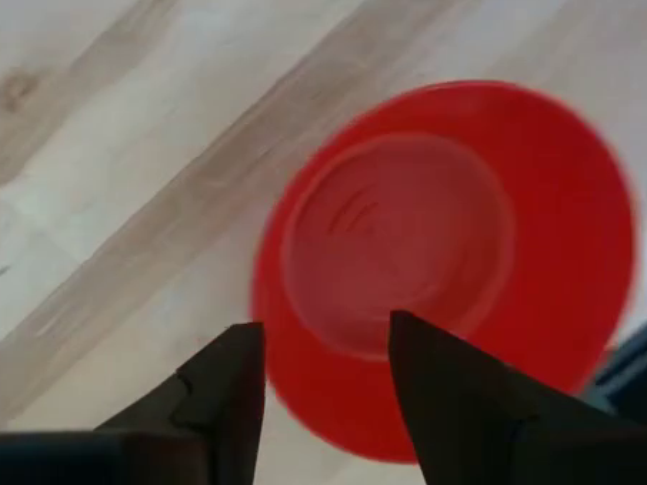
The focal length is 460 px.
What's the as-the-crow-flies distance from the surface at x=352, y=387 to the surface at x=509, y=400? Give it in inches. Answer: 4.1 inches
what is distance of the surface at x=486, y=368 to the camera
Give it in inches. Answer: 3.0 inches
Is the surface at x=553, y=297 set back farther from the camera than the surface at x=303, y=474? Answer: no
